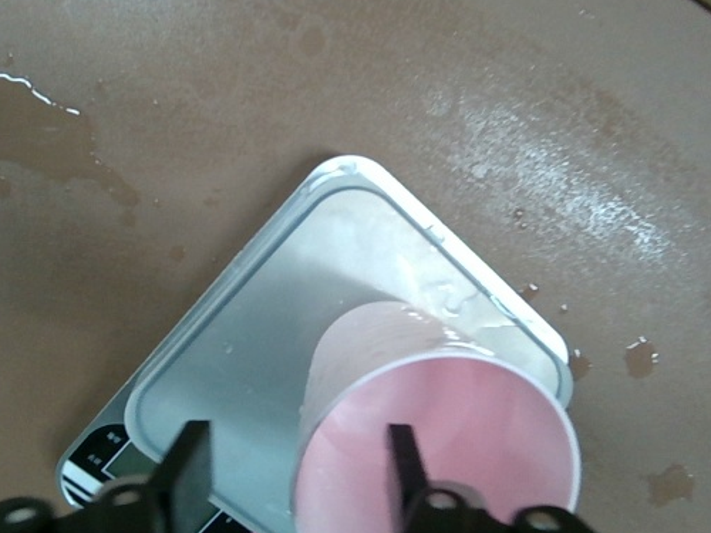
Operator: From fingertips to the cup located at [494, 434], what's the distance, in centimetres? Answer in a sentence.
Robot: Distance from the claw tips to the cup located at [494, 434] is estimated at 7.1 cm.
